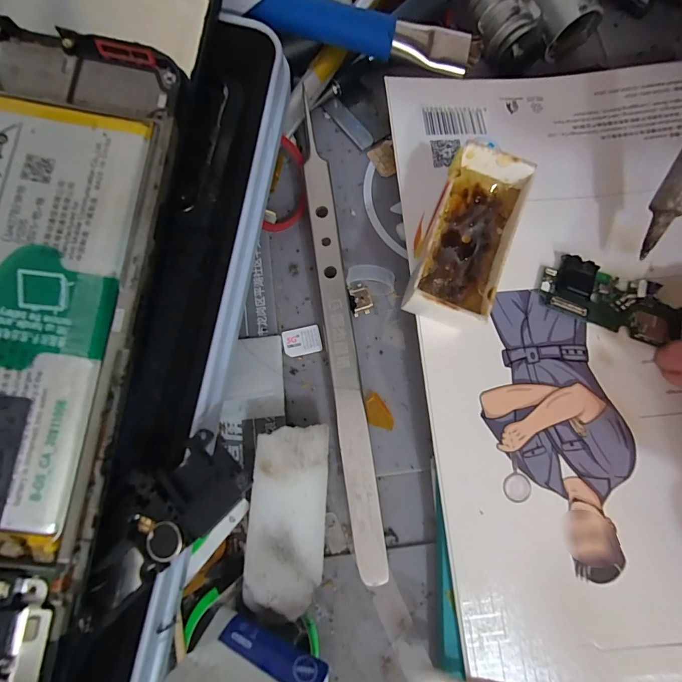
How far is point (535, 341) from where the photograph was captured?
0.350ft

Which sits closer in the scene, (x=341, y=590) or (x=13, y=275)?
(x=13, y=275)

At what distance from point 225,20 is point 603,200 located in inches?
5.10

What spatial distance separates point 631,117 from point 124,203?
0.535 feet

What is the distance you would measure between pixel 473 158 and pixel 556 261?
43 mm

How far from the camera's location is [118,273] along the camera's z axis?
7.8 centimetres

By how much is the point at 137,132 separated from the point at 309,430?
0.086 metres

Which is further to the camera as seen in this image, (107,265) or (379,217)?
(379,217)

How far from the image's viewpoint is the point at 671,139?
0.120 metres

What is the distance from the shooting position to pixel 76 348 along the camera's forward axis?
0.074 metres

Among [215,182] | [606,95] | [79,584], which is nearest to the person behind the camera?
[79,584]

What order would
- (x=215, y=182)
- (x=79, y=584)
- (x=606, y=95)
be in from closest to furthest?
(x=79, y=584) < (x=215, y=182) < (x=606, y=95)

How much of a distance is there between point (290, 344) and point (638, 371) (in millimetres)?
106

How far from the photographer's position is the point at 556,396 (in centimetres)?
10.3

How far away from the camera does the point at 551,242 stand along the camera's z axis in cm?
11.3

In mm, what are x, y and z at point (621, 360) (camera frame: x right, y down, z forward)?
(84, 6, 105)

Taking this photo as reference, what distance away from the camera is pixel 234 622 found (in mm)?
85

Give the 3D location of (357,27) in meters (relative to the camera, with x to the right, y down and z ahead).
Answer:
(0.006, -0.104, 0.117)

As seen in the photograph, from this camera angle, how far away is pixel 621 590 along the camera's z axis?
0.094 metres

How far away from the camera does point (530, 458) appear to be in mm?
100

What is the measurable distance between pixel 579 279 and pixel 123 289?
124 mm

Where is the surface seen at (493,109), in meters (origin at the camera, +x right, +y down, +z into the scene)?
(0.053, -0.081, 0.124)
